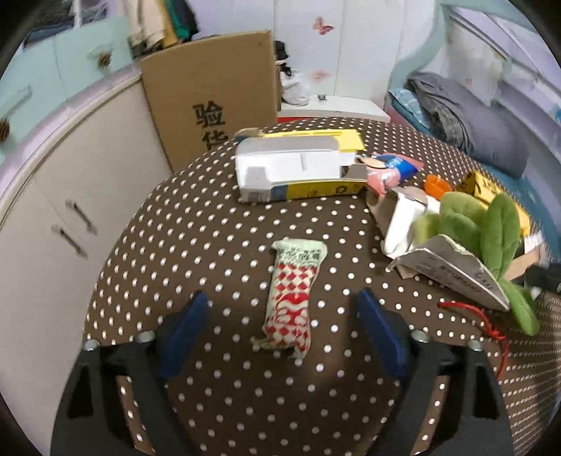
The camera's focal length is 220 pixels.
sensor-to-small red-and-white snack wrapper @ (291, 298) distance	4 inches
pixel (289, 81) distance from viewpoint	37 inches
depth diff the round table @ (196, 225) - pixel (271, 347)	2 inches
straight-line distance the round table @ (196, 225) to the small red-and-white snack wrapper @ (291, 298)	3 inches
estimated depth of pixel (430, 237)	4 inches
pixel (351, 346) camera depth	4 inches
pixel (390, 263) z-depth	5 inches
